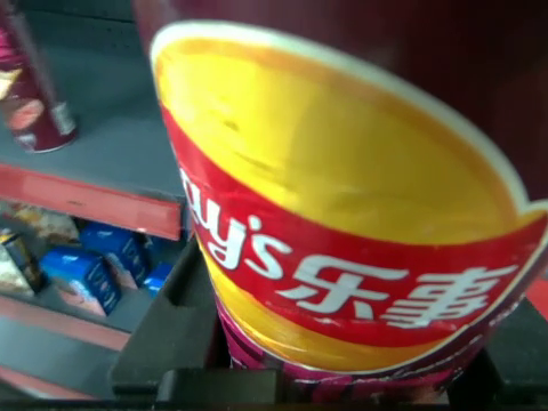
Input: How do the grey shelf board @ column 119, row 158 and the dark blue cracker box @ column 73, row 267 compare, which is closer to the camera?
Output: grey shelf board
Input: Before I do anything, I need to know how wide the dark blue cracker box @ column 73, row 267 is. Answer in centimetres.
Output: 15.4
